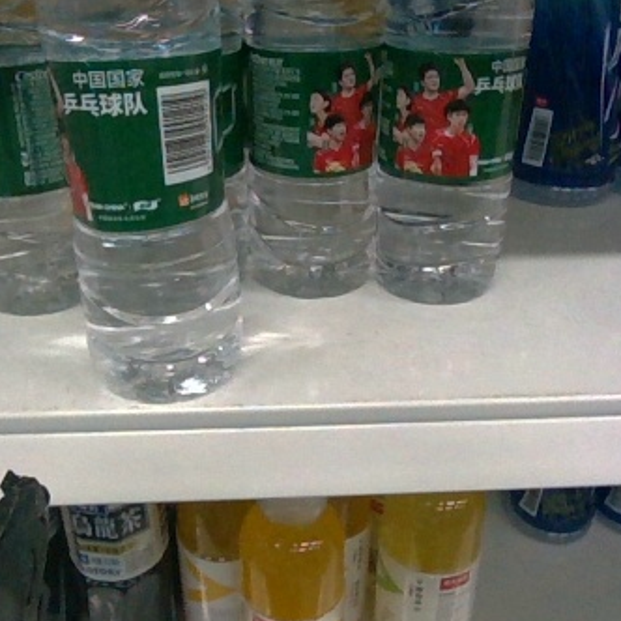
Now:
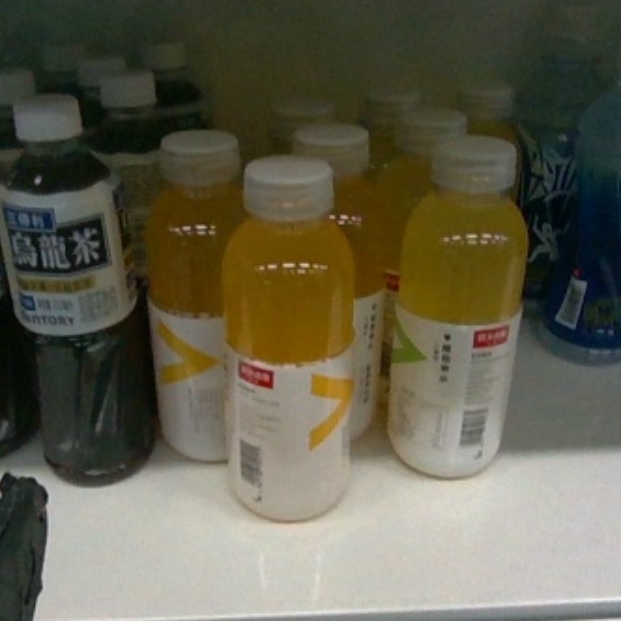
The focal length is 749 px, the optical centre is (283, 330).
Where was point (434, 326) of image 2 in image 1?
[409, 572]
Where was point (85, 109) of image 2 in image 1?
hidden
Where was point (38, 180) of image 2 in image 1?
hidden
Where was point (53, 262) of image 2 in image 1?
[105, 535]
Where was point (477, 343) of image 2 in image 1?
[444, 585]
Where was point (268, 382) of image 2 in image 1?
out of view
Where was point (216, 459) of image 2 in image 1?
out of view
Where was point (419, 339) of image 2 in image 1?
[398, 579]
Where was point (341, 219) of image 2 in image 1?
hidden
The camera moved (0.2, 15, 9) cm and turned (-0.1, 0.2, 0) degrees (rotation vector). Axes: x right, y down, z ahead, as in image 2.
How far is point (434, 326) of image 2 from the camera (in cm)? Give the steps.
Same point in image 1: (409, 572)
Lens distortion: small
Corrected for the turn = (409, 572) rotated by (0.1, -0.2, 0) degrees = (406, 570)
Parallax in y = 570 - 326 = 244 px
Pixels from centre = 570 - 330 = 240 px
Depth = (focal length * move down - pixels from centre * move ahead) / parallax = (749 * 15 - 240 * 9) / 244 = (11235 - 2160) / 244 = 9075 / 244 = 37.2 cm
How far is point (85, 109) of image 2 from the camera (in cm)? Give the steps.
Same point in image 1: hidden, so can't triangulate
Depth ≈ 41.3 cm
